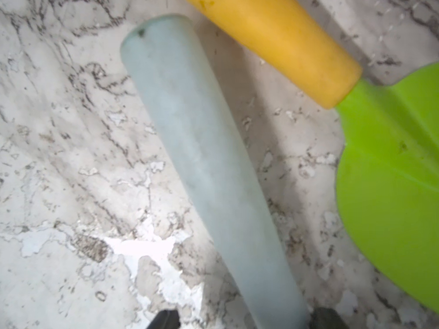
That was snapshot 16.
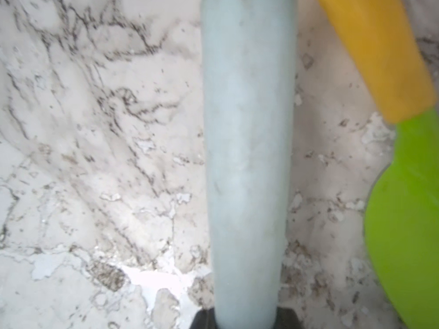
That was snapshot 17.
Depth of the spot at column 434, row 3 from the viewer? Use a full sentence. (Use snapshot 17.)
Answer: Measured from the camera, the spot at column 434, row 3 is 103 mm away.
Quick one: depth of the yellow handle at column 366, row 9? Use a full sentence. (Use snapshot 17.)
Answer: The yellow handle at column 366, row 9 sits 87 mm from the camera.
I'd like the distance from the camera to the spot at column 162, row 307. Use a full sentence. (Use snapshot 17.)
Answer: The depth of the spot at column 162, row 307 is 120 mm.
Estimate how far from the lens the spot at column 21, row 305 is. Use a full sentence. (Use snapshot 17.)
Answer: The depth of the spot at column 21, row 305 is 133 mm.
